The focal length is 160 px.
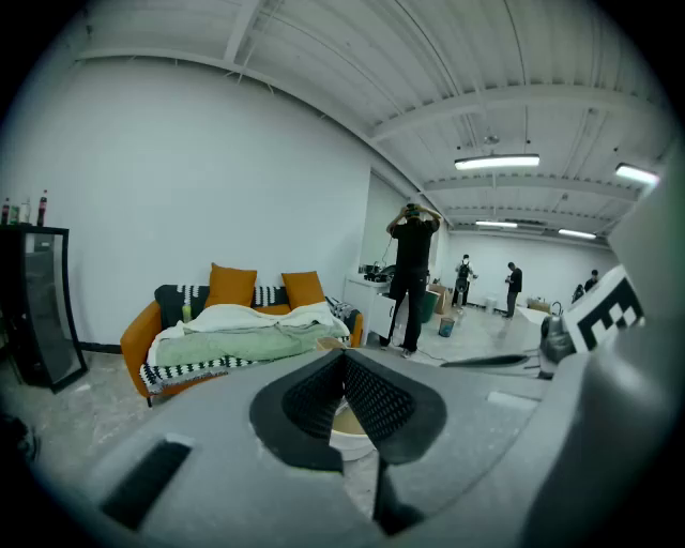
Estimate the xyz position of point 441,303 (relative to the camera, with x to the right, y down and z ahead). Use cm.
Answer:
(243.5, 82.1, 364.0)

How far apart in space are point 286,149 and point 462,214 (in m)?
5.15

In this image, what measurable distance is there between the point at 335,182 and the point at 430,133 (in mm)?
1648

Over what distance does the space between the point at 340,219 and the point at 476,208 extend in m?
4.63

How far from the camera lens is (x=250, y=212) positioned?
1300 mm

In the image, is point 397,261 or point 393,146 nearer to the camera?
point 397,261

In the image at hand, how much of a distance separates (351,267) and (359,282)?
32.6 centimetres

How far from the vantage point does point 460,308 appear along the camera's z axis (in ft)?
14.32

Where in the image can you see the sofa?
[138, 340]

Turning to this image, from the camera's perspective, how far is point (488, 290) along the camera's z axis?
4507 mm

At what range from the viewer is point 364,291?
195.4cm

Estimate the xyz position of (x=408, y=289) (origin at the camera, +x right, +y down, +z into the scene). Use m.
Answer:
(0.744, 0.219, 1.785)

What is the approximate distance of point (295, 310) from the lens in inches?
53.88

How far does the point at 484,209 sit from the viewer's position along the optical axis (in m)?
3.75

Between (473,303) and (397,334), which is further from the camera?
(473,303)

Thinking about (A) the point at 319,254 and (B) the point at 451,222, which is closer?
(A) the point at 319,254

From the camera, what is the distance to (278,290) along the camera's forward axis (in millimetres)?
1521

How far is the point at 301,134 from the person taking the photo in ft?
4.82
